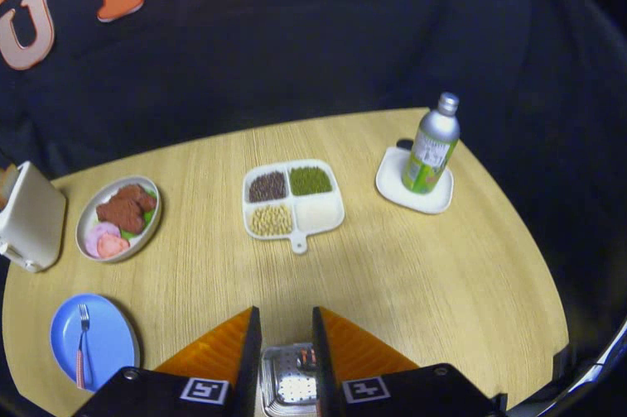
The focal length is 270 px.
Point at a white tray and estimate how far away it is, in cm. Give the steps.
Position in the image: (330, 197)
Edges: (242, 214), (341, 201)
Apparent size = sqrt((341 - 242)**2 + (214 - 201)**2) = 100 px
Real size ~ 15.6 cm
Depth = focal length * real size / apparent size = 270 * 15.6 / 100 = 42.1 cm
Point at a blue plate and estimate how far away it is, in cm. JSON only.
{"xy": [112, 347], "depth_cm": 28.4}
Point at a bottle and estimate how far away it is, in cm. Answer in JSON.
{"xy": [440, 128], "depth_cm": 29.6}
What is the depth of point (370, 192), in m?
0.437
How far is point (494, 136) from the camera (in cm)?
63.1
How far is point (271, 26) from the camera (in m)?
0.426
